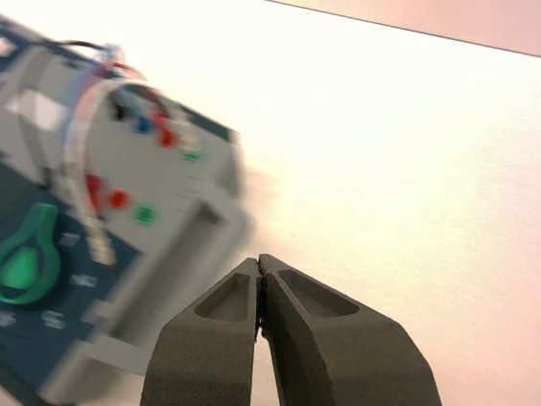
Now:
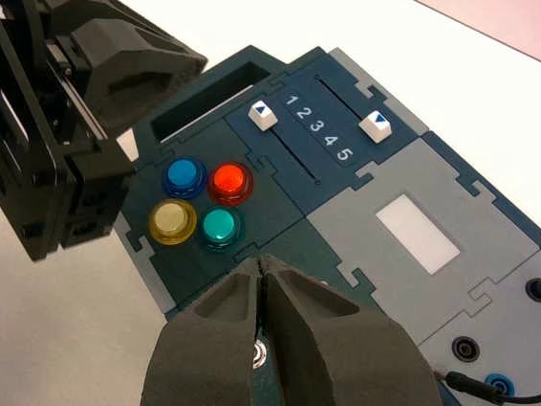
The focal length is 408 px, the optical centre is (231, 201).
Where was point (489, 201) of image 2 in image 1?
[87, 70]
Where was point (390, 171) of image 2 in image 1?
[14, 74]
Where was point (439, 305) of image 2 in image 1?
[54, 149]
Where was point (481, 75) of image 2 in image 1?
out of view
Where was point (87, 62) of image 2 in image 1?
out of view
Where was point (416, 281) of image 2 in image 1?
[37, 140]
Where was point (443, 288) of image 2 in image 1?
[57, 137]
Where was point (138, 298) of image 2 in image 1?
out of view
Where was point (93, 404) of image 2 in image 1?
out of view
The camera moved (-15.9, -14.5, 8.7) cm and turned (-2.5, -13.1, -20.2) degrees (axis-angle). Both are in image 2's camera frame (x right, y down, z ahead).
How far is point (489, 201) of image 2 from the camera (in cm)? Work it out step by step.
Match in image 1: (87, 70)
Lens distortion: small
With the camera's turn undone = (87, 70) rotated by (2.5, 13.1, 20.2) degrees = (237, 31)
Shift in x = 237 − 489 = -252 px
Pixels from centre = 237 − 231 = 6 px
Depth = (focal length × move right − pixels from centre × move ahead) ÷ shift = (408 × (-15.9) − 6 × 8.7) ÷ (-252) = (-6487.2 − 52.2) ÷ (-252) = -6539.4 ÷ (-252) = 25.9 cm
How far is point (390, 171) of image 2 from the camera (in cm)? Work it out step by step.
Match in image 1: (14, 74)
Lens distortion: small
With the camera's turn undone = (14, 74) rotated by (2.5, 13.1, 20.2) degrees = (173, 17)
Shift in x = 173 − 390 = -217 px
Pixels from centre = 173 − 231 = -58 px
Depth = (focal length × move right − pixels from centre × move ahead) ÷ shift = (408 × (-15.9) − (-58) × 8.7) ÷ (-217) = (-6487.2 − (-504.6)) ÷ (-217) = -5982.6 ÷ (-217) = 27.6 cm
